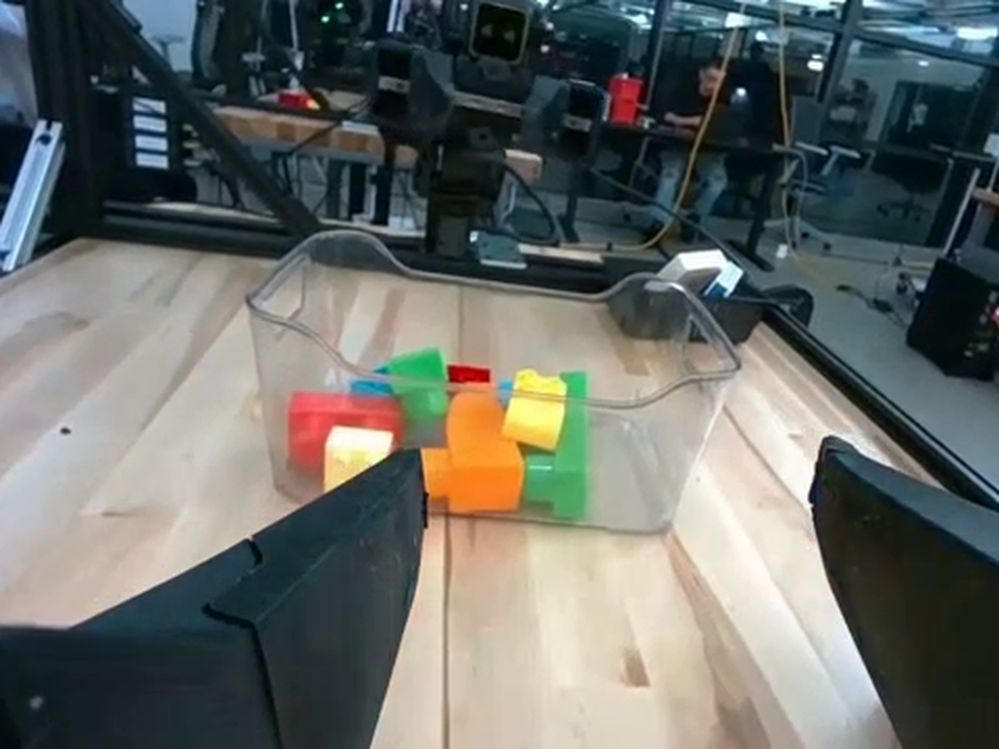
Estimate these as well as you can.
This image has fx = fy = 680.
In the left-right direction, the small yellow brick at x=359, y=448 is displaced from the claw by 4.7 in to the left.
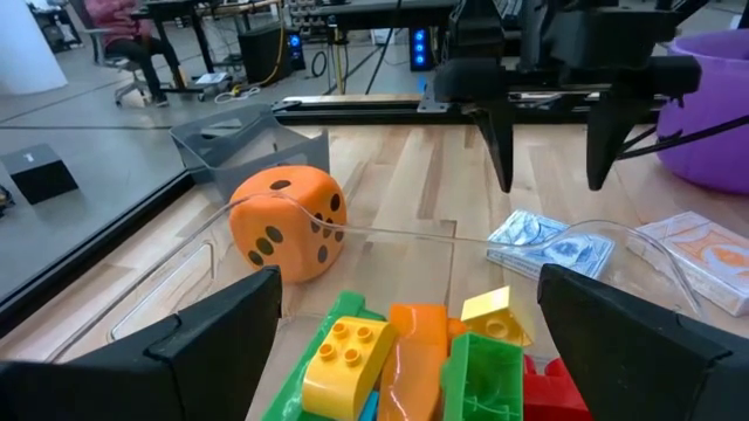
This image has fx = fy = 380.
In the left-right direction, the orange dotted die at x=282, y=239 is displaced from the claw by 3.4 in to the left.
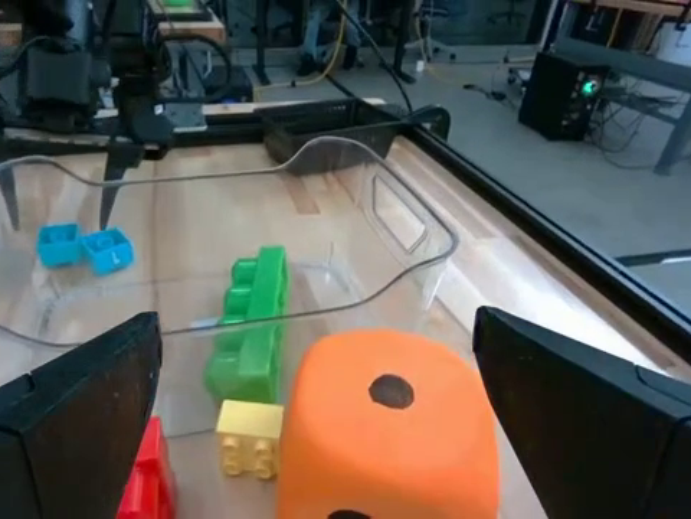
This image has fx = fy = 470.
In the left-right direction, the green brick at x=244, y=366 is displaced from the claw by 1.2 in to the left.
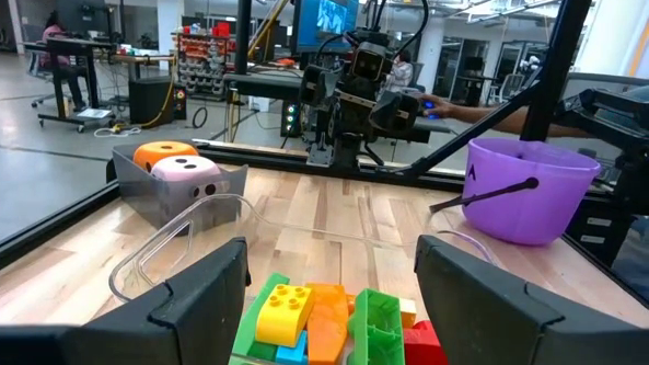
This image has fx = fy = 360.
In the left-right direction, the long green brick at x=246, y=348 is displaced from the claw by 2.0 in to the left.
